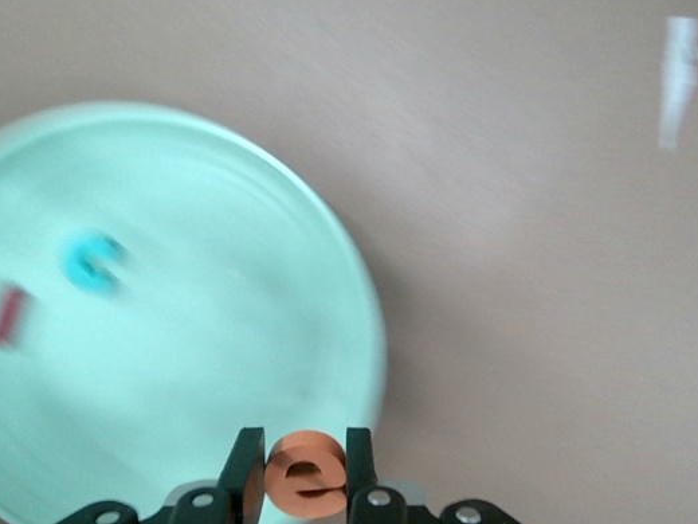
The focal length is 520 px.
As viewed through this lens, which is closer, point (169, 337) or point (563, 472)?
point (169, 337)

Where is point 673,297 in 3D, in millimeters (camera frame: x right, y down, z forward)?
(149, 16, 241)

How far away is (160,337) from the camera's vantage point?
0.756 feet

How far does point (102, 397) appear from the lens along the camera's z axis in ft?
0.766

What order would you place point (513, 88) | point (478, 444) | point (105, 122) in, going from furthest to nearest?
point (478, 444), point (513, 88), point (105, 122)

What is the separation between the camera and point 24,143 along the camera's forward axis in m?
0.201

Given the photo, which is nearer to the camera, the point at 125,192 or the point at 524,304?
the point at 125,192

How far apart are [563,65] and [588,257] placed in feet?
0.277

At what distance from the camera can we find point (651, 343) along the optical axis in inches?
9.63

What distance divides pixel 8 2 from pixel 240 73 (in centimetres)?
9.9

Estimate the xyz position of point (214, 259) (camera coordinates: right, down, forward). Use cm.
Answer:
(-5.9, -0.1, 22.5)

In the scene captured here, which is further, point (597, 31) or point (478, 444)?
point (478, 444)

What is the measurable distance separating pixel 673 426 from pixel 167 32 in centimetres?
29.3

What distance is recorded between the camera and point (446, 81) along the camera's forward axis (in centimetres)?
22.1

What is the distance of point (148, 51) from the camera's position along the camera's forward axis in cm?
21.5

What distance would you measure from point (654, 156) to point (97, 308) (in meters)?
0.254

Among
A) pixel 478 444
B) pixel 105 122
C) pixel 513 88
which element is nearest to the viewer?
pixel 105 122

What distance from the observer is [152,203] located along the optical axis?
0.718 feet

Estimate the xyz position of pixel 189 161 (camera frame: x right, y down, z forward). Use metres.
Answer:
(-0.065, -0.041, 0.211)

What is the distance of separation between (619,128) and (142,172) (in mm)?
204

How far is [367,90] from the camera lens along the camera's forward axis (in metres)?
0.220

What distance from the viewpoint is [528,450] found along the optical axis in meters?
0.253

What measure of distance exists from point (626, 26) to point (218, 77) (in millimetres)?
172
